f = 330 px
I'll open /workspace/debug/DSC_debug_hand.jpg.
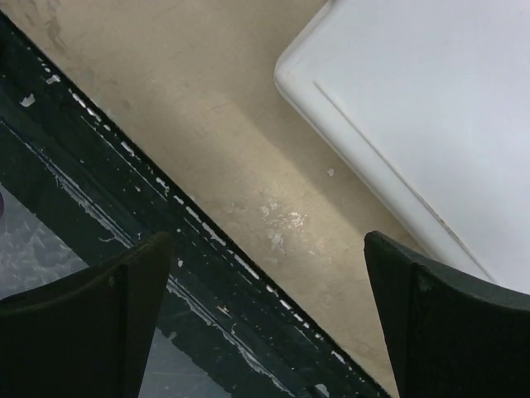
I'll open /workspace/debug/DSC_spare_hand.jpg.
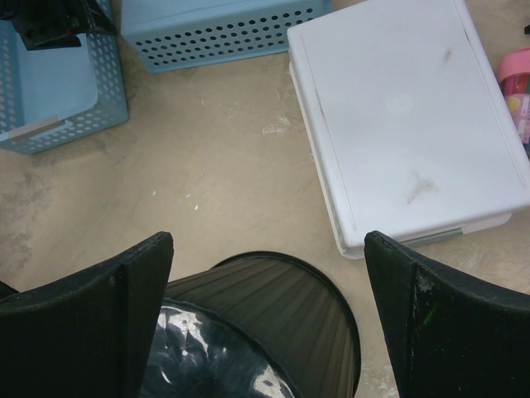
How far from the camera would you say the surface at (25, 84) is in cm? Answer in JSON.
{"value_cm": 55.9}
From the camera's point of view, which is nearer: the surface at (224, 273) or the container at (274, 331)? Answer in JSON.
{"value": "container at (274, 331)"}
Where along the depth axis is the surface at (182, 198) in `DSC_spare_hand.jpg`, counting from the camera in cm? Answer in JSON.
{"value_cm": 46.8}
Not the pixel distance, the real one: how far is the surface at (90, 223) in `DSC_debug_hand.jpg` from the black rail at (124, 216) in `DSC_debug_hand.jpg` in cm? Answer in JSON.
{"value_cm": 3.4}
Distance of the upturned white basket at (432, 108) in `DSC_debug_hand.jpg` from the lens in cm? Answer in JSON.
{"value_cm": 14.5}
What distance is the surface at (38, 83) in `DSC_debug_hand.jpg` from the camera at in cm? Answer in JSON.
{"value_cm": 24.8}
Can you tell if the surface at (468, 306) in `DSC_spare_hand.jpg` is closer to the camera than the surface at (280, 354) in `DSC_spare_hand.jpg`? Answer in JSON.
{"value": true}
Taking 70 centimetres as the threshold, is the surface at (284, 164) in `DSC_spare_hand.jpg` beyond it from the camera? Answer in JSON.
{"value": false}
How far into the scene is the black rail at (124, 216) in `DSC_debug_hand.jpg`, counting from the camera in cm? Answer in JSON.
{"value_cm": 27.1}
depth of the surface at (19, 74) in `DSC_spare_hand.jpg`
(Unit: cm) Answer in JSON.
{"value_cm": 56.5}
